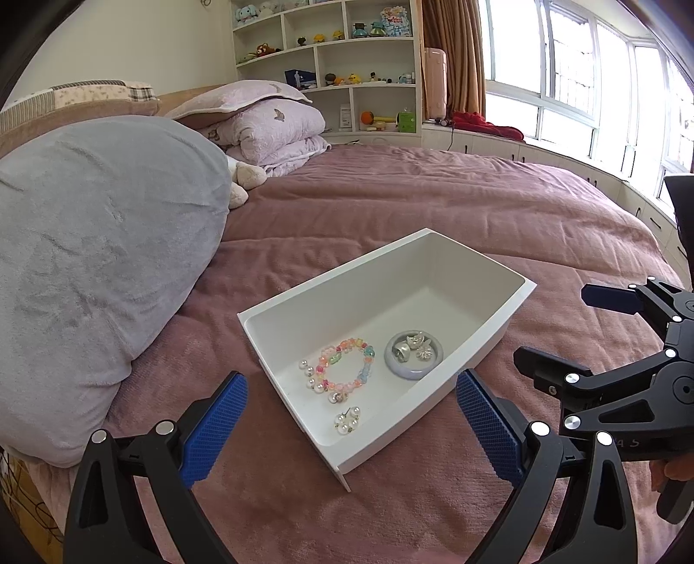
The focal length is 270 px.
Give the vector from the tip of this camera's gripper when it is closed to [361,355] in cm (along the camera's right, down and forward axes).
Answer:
(1.4, 3.7, 20.2)

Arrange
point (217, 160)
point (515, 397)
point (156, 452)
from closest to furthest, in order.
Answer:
1. point (156, 452)
2. point (515, 397)
3. point (217, 160)

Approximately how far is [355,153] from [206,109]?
0.712 meters

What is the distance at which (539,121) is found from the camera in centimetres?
152.7

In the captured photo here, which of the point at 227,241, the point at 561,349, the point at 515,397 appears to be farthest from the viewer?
the point at 227,241

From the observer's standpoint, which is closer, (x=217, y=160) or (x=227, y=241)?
(x=217, y=160)

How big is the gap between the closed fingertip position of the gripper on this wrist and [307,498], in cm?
16.8

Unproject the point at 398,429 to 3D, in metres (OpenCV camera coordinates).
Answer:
(0.043, 0.115, 0.214)

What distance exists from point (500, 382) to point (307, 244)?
0.416 meters

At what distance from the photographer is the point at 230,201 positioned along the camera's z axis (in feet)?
2.137

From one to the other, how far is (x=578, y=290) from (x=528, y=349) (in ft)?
1.284

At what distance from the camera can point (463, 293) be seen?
366mm

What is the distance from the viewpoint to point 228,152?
0.809 metres

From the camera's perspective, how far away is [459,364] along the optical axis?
194 mm

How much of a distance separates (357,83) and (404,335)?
146.6cm

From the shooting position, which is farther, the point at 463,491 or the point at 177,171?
the point at 177,171

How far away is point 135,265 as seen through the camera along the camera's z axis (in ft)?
0.818

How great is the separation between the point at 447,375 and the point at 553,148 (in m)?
2.283

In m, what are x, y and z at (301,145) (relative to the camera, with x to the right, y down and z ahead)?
(-0.215, -0.673, 1.019)

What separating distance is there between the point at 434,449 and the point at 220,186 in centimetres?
50.1

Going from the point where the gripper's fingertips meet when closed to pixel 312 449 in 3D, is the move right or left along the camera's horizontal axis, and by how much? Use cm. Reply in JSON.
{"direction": "left", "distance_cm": 3.7}

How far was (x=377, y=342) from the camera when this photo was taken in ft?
1.141

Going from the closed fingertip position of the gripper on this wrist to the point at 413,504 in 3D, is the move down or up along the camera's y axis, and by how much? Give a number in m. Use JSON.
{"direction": "down", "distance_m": 0.149}

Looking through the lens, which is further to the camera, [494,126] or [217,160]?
[494,126]

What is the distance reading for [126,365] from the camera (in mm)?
276

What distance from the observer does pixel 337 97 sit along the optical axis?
121.5 centimetres

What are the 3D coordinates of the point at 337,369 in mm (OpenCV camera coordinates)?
(-16, 86, 318)
